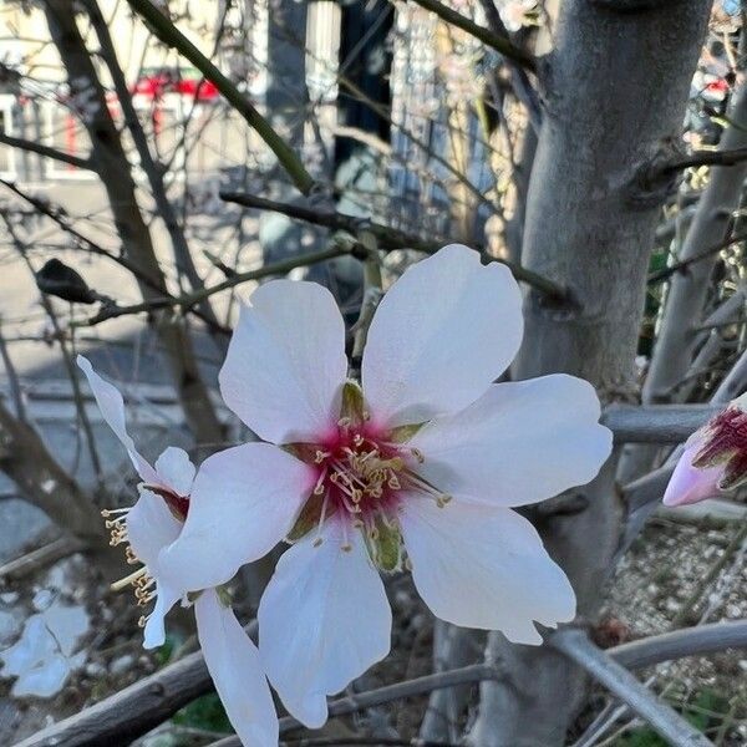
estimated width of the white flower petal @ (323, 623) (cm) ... 1.3
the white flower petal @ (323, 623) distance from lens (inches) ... 5.6
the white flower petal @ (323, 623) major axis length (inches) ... 0.8
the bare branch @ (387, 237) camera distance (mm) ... 176
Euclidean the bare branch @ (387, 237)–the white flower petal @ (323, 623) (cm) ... 5.4
